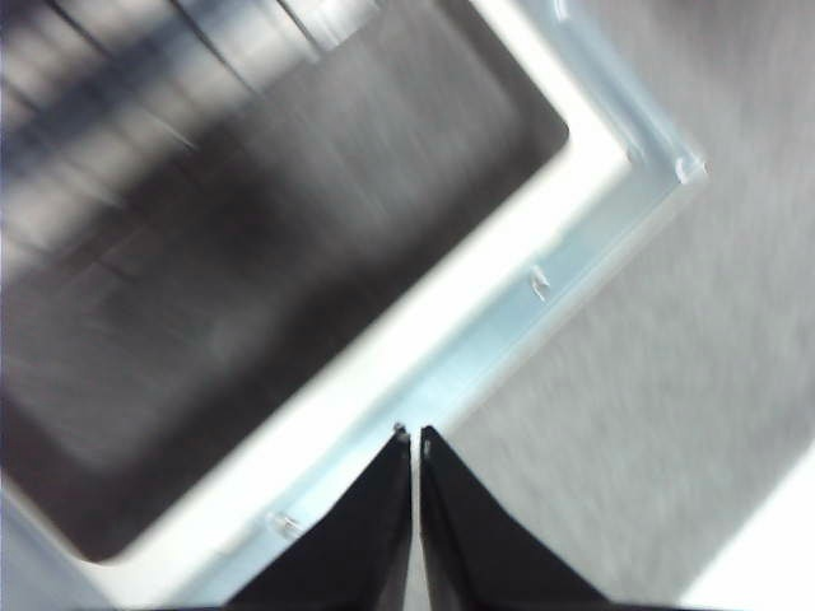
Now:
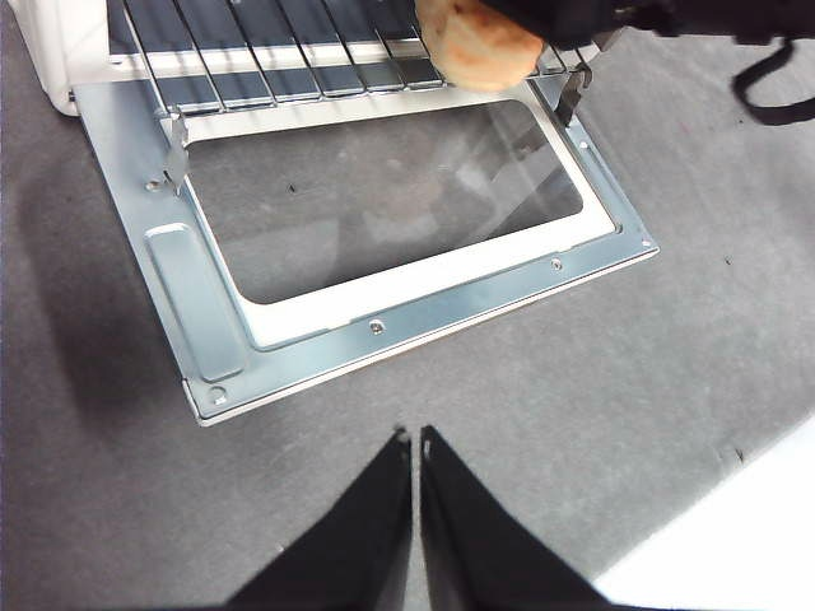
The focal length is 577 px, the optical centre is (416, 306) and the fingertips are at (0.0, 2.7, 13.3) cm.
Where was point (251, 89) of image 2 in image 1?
out of view
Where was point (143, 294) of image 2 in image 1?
out of view
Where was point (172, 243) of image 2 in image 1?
out of view
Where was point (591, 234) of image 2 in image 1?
[587, 194]
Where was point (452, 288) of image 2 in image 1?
[389, 395]
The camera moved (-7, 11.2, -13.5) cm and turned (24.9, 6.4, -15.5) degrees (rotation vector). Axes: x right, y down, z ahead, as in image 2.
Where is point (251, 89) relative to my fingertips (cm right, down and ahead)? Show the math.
Match in image 1: out of view, so can't triangulate
Estimated depth ≈ 29.1 cm
Right of the camera = (x - centre x) · depth / focal length = (251 - 416) · 29.1 / 577 = -8.3 cm
Down from the camera = (y - centre y) · depth / focal length = (89 - 306) · 29.1 / 577 = -10.9 cm
Offset = (right, down, depth) - fingertips = (-8.3, -10.9, 29.1) - (0.0, 2.7, 13.3) = (-8.3, -13.6, 15.8) cm
Would the fingertips close on that exact spot? no
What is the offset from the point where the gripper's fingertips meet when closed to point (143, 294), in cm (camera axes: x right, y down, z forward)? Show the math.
Match in image 1: out of view, so can't triangulate
Estimated depth ≈ 27.0 cm
Right of the camera = (x - centre x) · depth / focal length = (143 - 416) · 27.0 / 577 = -12.8 cm
Down from the camera = (y - centre y) · depth / focal length = (294 - 306) · 27.0 / 577 = -0.6 cm
Offset = (right, down, depth) - fingertips = (-12.8, -0.6, 27.0) - (0.0, 2.7, 13.3) = (-12.8, -3.3, 13.7) cm
Would the fingertips close on that exact spot? no
